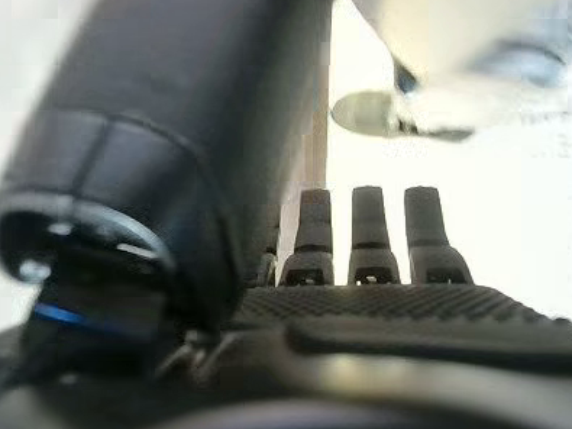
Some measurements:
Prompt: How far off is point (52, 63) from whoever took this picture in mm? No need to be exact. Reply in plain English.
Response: The distance from the camera to point (52, 63) is 320 mm.

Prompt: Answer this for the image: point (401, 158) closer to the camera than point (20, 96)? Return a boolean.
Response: false

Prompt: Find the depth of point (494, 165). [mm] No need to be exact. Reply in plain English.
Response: The depth of point (494, 165) is 538 mm.

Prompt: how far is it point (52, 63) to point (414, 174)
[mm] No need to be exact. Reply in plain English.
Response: Measured in 3D, the distance from point (52, 63) to point (414, 174) is 430 mm.

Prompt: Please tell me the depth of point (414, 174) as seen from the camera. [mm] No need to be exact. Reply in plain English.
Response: By my estimate, point (414, 174) is 572 mm from the camera.

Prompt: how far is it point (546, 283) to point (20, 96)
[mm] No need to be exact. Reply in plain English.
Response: The real-world distance between point (546, 283) and point (20, 96) is approximately 579 mm.

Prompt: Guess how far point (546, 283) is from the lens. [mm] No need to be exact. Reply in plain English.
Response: Point (546, 283) has a depth from the camera of 536 mm.

